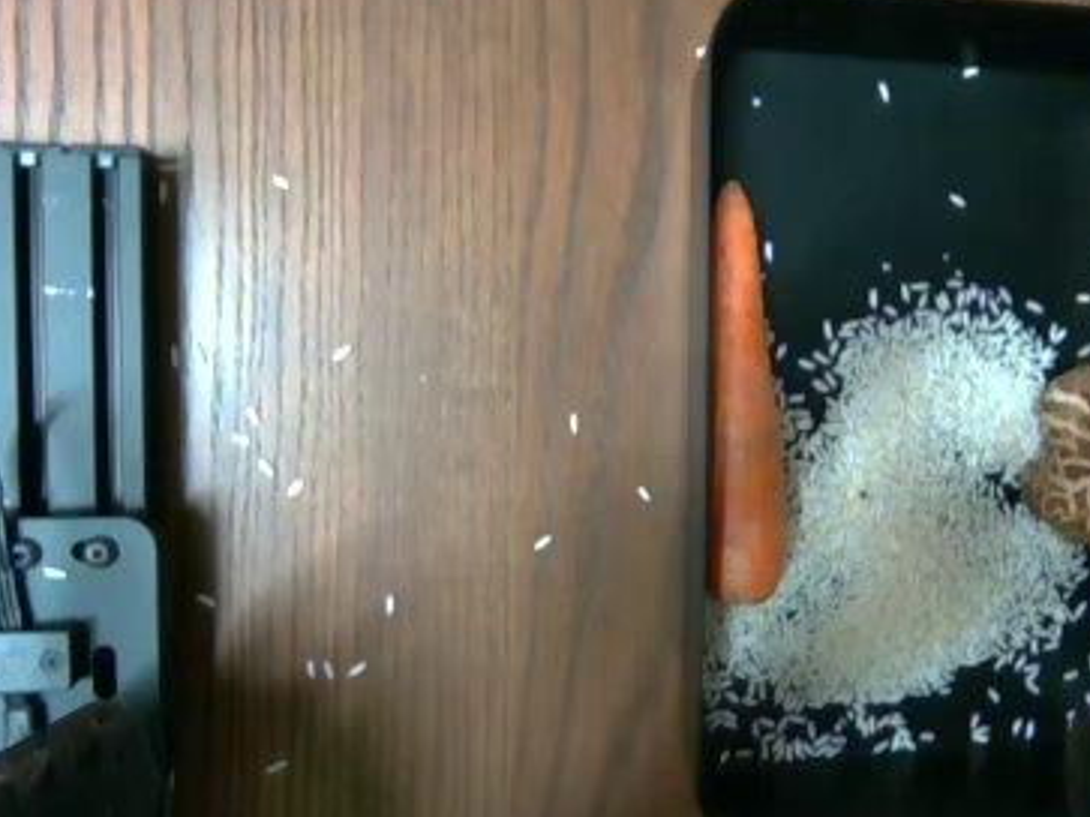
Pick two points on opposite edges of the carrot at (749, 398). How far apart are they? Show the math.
Actual span ≈ 12.6 cm
Opposite edges: (747, 602), (751, 212)
Apparent span = √((751 - 747)² + (602 - 212)²) = 390 px
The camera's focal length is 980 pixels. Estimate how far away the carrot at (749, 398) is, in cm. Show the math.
Depth = focal length × actual span / apparent span = 980 × 12.6 / 390 = 31.7 cm
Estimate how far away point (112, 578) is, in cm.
26.9
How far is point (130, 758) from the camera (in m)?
0.092
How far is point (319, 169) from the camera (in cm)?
30.1
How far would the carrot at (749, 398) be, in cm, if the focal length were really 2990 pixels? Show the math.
Depth = focal length × actual span / apparent span = 2990 × 12.6 / 390 = 96.6 cm
